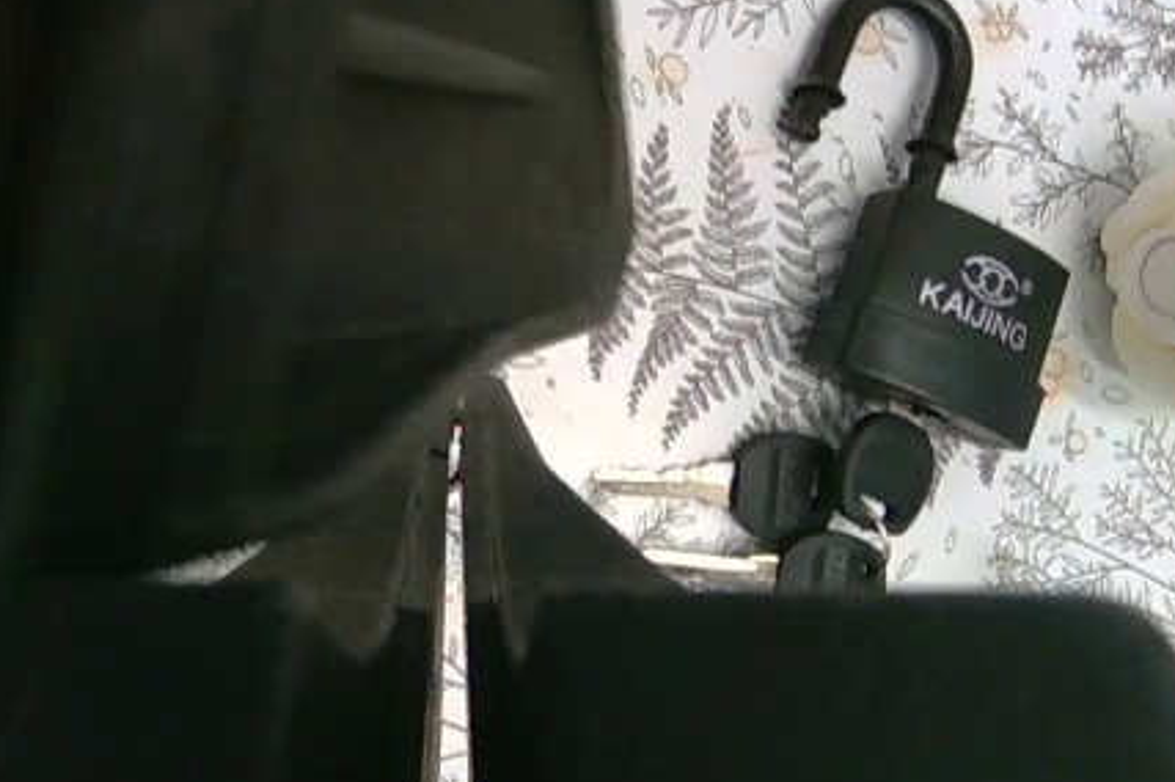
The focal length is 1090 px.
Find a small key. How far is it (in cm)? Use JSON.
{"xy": [881, 483], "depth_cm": 25.8}
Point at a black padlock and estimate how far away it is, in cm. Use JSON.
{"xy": [936, 320], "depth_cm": 25.2}
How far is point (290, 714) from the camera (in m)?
0.037
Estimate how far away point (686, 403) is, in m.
0.262
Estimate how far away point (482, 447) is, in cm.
11.4
